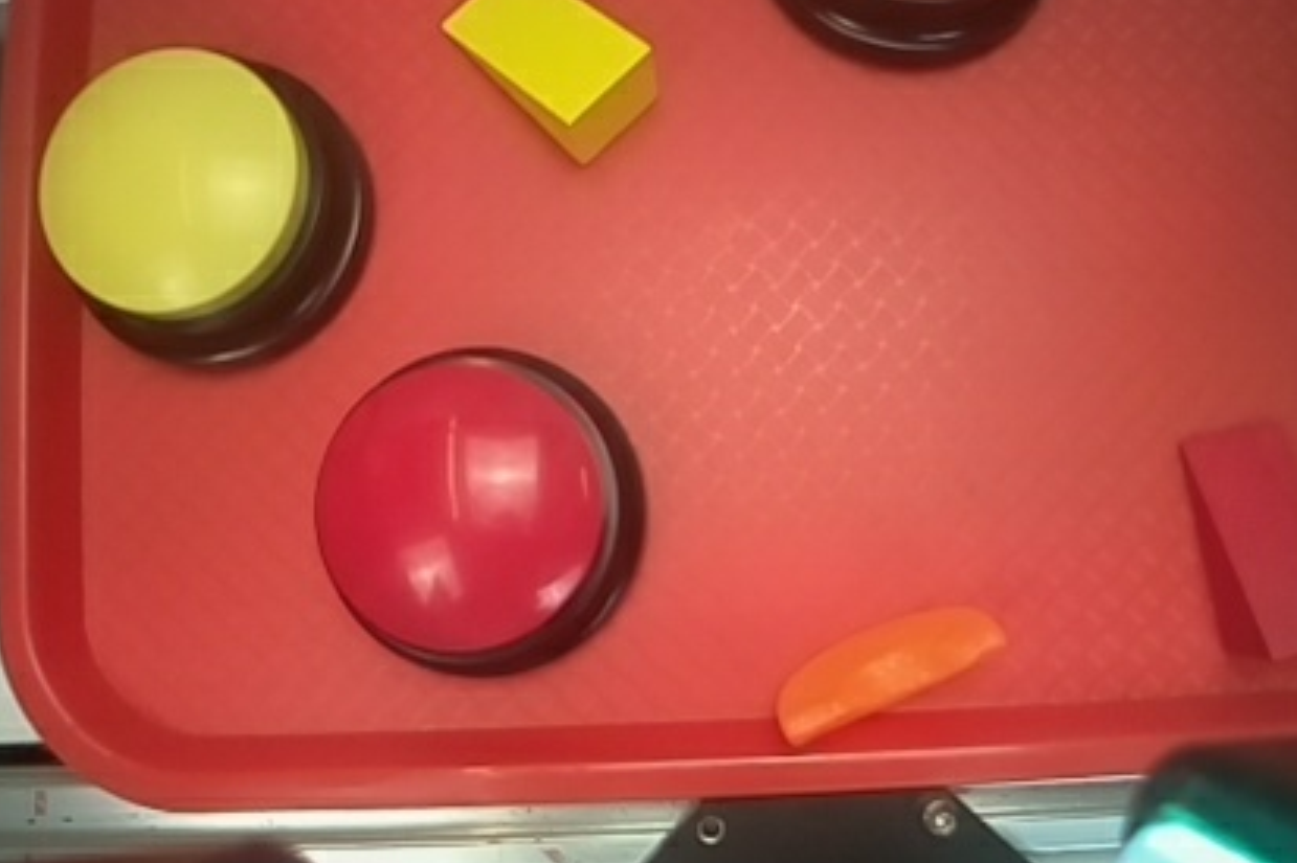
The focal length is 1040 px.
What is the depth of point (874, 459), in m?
0.296
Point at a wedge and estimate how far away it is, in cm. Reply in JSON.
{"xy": [557, 58], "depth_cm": 28.5}
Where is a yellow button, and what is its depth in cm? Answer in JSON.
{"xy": [180, 186], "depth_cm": 26.5}
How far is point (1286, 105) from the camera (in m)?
0.304
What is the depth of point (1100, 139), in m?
0.303
